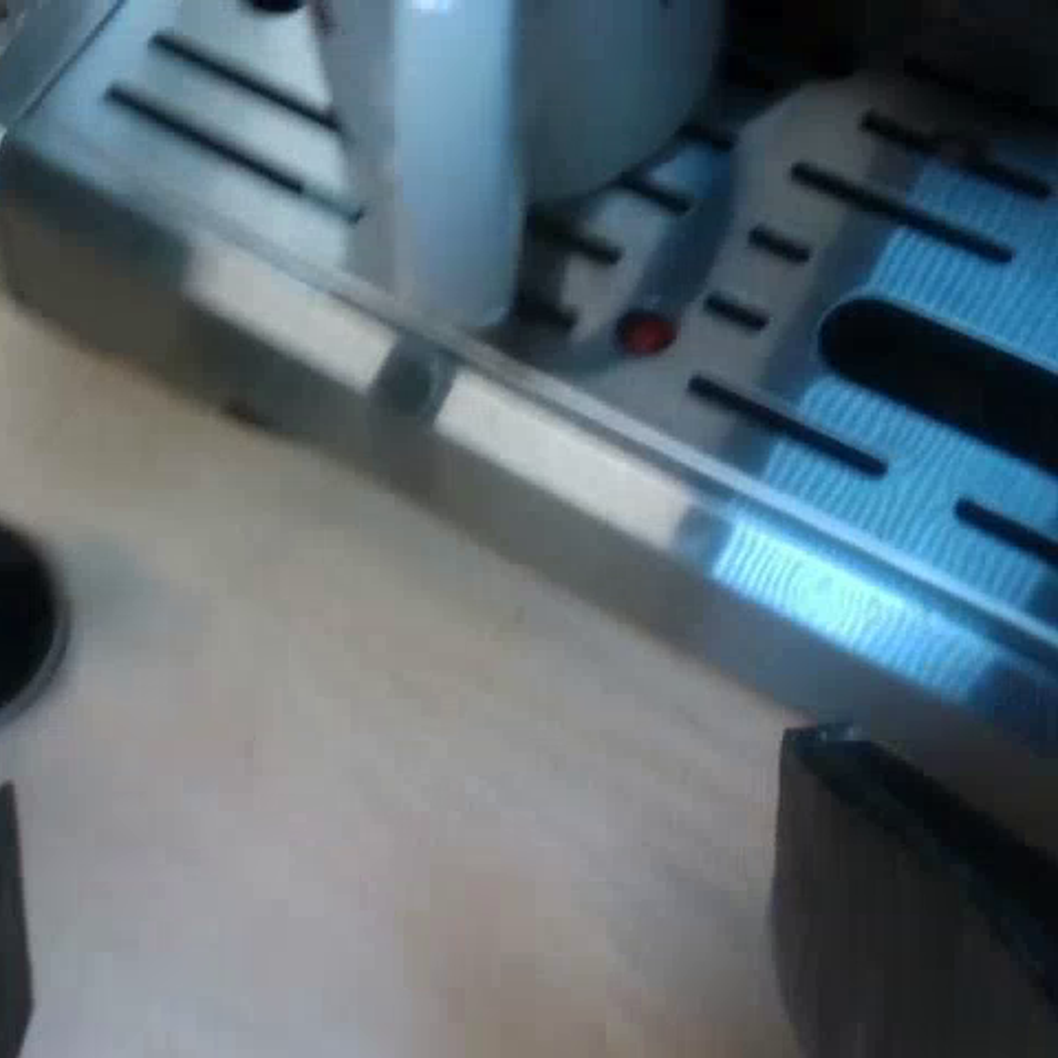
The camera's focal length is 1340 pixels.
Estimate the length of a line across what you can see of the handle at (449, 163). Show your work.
Actual span: about 1.9 cm
Edges: (395, 163), (521, 163)
Apparent span = 521 - 395 = 126 px
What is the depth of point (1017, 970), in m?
0.077
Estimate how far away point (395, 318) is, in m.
0.256
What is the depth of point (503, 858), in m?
0.270
